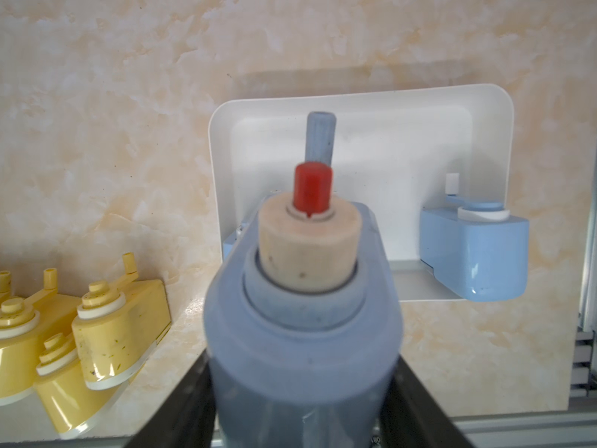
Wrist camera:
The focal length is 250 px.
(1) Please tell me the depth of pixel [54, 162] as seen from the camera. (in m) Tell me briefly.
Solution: The z-distance from the camera to pixel [54, 162] is 0.27 m.
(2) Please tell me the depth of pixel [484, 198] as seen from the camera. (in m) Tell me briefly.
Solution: The z-distance from the camera to pixel [484, 198] is 0.25 m.
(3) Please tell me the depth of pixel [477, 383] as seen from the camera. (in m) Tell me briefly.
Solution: The z-distance from the camera to pixel [477, 383] is 0.32 m.
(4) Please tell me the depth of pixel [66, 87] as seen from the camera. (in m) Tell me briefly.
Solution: The z-distance from the camera to pixel [66, 87] is 0.25 m.
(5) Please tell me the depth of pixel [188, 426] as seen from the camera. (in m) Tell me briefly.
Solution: The z-distance from the camera to pixel [188, 426] is 0.07 m.
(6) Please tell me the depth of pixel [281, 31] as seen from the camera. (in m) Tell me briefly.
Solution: The z-distance from the camera to pixel [281, 31] is 0.24 m.
